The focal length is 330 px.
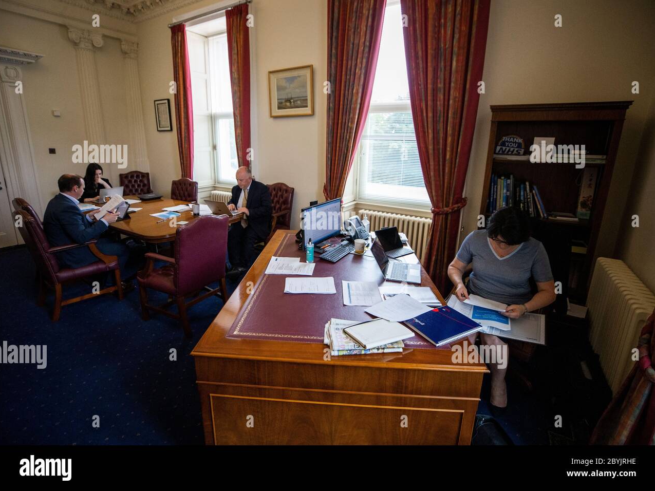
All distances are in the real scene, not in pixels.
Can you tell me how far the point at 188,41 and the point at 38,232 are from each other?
367 centimetres

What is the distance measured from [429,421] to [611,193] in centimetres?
252

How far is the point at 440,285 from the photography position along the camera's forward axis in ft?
11.2

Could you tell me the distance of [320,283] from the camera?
194 cm

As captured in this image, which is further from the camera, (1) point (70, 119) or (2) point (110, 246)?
(1) point (70, 119)

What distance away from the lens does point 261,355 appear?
4.27ft

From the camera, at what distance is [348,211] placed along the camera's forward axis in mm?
4055

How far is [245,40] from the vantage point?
13.6 ft

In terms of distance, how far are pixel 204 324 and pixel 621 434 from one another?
286 centimetres

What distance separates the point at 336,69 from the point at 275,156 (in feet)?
4.50

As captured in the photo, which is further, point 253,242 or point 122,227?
point 253,242

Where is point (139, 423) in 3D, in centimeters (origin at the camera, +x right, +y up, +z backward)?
(-111, -106, -193)

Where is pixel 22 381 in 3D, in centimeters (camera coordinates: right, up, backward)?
(-211, -94, -226)

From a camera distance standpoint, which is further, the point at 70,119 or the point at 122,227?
the point at 70,119

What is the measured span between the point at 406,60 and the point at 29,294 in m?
4.57

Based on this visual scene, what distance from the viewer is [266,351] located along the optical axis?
1331mm

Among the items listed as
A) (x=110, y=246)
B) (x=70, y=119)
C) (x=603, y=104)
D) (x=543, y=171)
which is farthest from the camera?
(x=70, y=119)

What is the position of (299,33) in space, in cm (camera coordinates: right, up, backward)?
(-33, 252, -386)

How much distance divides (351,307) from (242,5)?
169 inches

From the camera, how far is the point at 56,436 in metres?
1.85

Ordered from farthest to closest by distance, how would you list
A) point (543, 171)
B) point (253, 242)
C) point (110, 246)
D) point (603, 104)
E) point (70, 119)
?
point (70, 119) → point (253, 242) → point (110, 246) → point (543, 171) → point (603, 104)

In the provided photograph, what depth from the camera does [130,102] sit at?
5.71m

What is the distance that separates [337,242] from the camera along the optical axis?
2707mm
